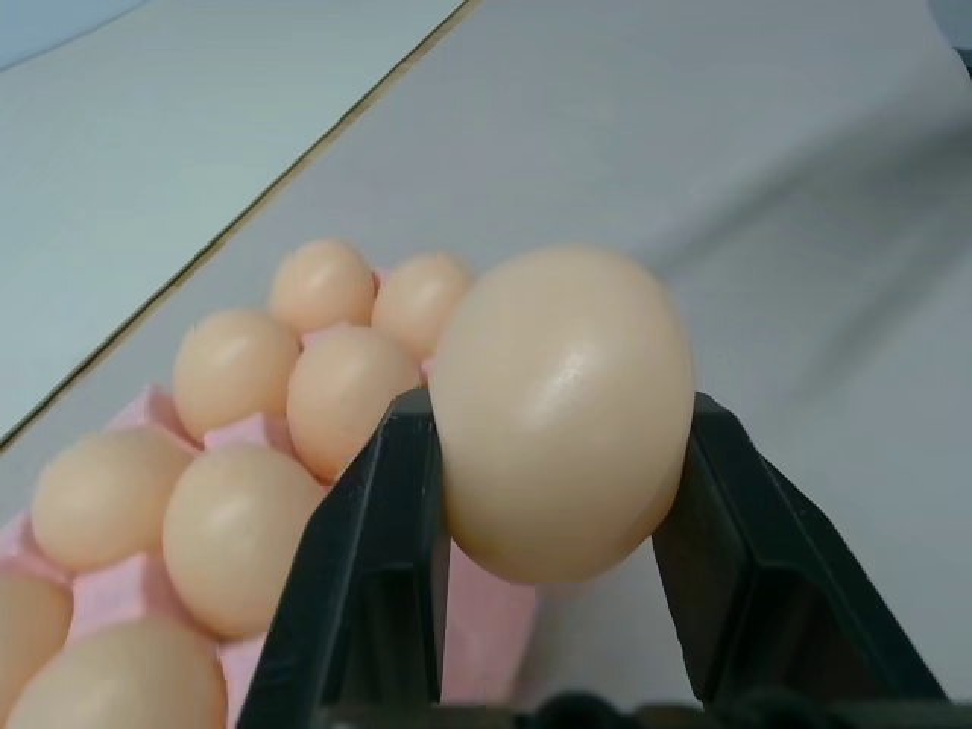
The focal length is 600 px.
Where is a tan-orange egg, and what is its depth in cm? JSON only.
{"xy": [562, 391], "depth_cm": 7.0}
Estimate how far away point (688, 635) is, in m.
0.074
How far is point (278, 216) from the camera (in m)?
0.303
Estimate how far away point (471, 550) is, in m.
0.079
